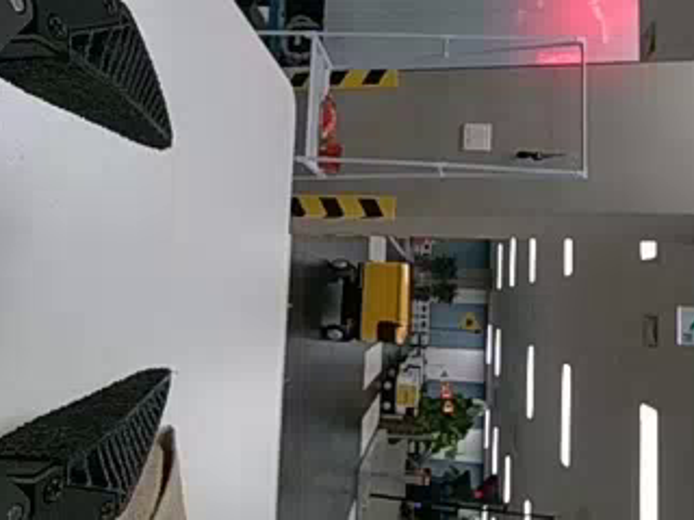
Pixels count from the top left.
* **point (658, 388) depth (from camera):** 3.61 meters
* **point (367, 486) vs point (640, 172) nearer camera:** Point (640, 172)
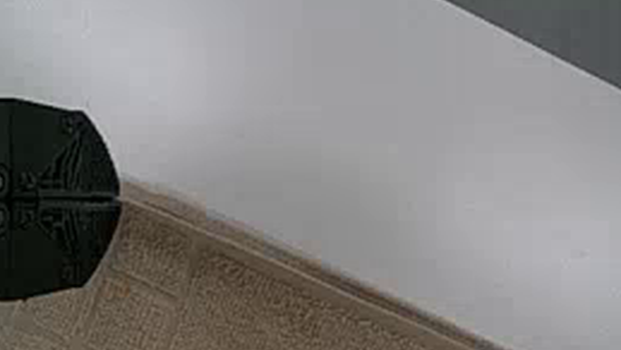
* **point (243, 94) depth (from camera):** 0.28 meters
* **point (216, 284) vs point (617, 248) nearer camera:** Point (216, 284)
